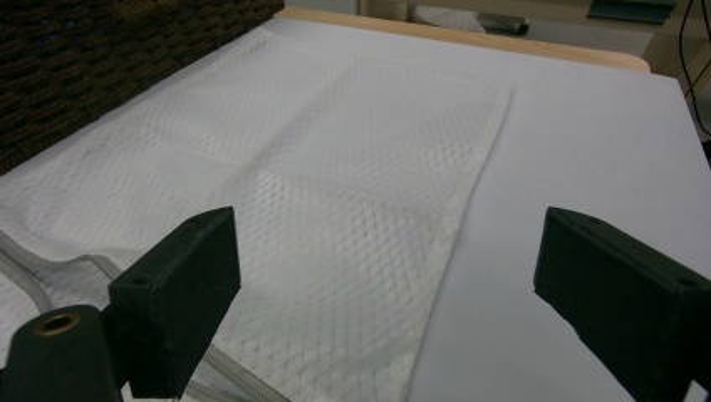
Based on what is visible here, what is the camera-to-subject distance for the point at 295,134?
0.277 m

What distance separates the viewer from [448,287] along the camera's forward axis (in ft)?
0.604

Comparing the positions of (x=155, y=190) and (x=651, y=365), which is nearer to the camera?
(x=651, y=365)

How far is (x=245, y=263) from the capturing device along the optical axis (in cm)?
19.6

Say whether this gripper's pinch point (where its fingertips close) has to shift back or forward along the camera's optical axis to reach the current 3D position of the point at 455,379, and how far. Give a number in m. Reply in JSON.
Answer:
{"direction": "forward", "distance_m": 0.041}

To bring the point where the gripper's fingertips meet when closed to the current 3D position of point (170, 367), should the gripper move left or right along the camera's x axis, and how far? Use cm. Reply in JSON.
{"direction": "left", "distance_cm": 4.3}

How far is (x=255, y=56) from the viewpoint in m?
0.375

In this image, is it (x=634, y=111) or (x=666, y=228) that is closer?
(x=666, y=228)

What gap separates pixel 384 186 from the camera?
23.5cm

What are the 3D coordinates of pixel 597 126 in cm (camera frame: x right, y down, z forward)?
(18.7, -5.7, 27.9)

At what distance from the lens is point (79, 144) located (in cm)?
26.8

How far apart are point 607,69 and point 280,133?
312mm

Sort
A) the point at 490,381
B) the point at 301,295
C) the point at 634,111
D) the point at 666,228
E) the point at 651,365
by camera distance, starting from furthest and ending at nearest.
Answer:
1. the point at 634,111
2. the point at 666,228
3. the point at 301,295
4. the point at 490,381
5. the point at 651,365

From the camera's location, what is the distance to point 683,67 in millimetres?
1133

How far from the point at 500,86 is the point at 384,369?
0.883 feet

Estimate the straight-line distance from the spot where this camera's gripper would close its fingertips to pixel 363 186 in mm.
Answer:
124

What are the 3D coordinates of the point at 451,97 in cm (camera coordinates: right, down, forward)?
(8.3, -8.8, 31.0)

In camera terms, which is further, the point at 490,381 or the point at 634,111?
the point at 634,111

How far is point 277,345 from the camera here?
0.163 m

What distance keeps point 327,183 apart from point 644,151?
0.741ft

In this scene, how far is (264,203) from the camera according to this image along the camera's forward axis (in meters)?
0.226

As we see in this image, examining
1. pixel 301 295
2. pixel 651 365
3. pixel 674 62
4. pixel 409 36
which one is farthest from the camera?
pixel 674 62

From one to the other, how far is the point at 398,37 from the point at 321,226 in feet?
0.928

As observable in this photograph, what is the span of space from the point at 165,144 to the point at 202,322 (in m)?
0.230

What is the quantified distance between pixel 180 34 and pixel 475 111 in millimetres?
284

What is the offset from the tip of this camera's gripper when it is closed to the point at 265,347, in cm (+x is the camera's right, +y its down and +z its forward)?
(-4.9, 5.9, 5.0)

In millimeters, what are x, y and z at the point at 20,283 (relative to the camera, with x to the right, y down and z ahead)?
(-174, 44, 189)
